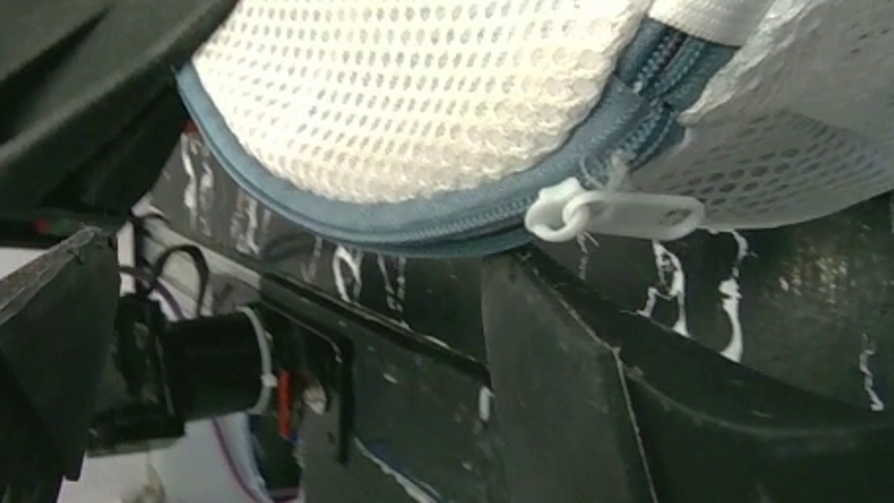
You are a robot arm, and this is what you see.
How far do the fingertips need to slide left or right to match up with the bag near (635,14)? right by 4.4 centimeters
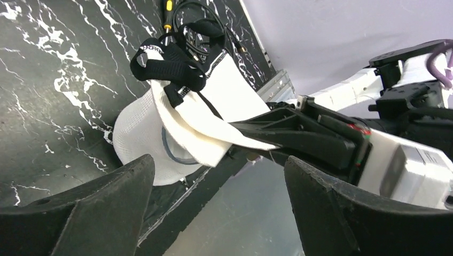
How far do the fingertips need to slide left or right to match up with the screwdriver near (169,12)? left by 10.8 centimeters
